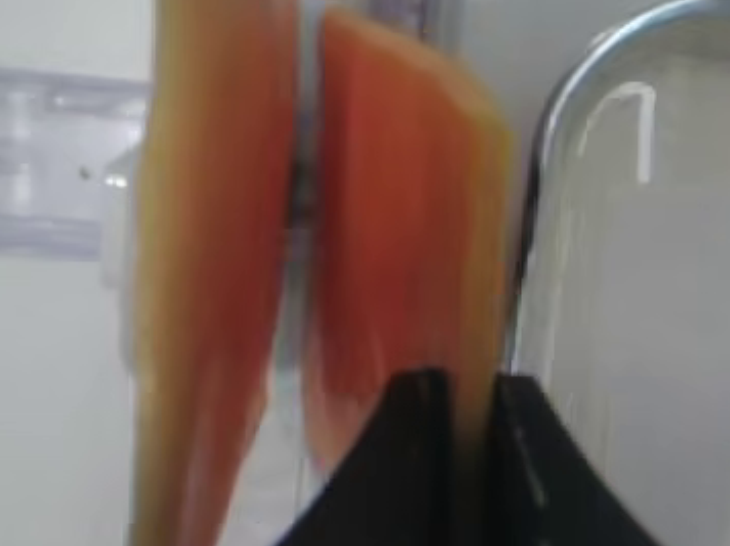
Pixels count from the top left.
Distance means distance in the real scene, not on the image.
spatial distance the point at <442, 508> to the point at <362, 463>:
1.2 centimeters
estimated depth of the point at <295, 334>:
20.2 centimeters
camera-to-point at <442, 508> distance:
10.3 centimeters
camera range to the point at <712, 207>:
19.6 centimeters
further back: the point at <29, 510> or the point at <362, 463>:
The point at <29, 510>
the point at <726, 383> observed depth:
20.5 centimeters
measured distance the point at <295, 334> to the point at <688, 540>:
9.4 centimeters
